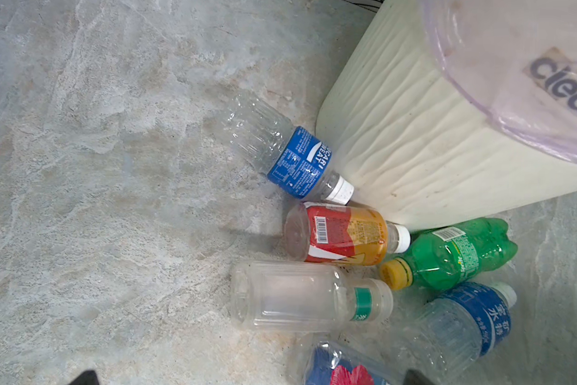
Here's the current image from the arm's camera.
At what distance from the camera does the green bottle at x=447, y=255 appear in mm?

335 millimetres

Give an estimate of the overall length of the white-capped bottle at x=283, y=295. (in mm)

165 millimetres

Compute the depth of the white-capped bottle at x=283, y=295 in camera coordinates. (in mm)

292 millimetres

